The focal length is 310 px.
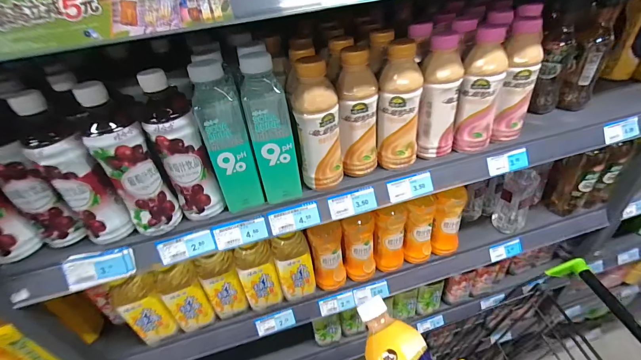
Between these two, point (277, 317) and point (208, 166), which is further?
point (277, 317)

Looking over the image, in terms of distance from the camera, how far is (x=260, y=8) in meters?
0.32

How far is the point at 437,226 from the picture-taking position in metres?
0.68

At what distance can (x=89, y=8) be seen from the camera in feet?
0.94

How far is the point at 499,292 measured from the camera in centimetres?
90.9

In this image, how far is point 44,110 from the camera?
1.245ft

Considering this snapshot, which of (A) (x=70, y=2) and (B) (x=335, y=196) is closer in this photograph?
(A) (x=70, y=2)

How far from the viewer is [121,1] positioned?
28.9 cm

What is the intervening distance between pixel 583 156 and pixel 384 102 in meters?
0.56

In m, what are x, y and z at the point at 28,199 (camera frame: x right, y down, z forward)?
(-0.381, 0.026, 0.409)

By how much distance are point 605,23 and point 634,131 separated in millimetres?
211

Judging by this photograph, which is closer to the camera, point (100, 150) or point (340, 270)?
point (100, 150)

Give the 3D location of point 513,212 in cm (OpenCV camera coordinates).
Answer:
(44.3, 7.5, 71.7)

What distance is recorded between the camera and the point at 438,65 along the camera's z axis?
18.12 inches

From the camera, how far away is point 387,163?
0.52 meters

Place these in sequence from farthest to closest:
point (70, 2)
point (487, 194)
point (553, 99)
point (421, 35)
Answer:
1. point (487, 194)
2. point (553, 99)
3. point (421, 35)
4. point (70, 2)

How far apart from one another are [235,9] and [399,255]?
0.58 m

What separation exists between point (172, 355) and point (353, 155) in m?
0.54

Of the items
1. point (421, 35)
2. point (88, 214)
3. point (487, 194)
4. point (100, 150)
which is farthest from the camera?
point (487, 194)

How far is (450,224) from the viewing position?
0.66 metres

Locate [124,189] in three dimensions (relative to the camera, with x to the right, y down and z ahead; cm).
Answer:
(-25.9, 1.3, 41.5)

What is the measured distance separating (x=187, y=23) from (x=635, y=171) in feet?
3.12

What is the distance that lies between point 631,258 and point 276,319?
1.15 meters
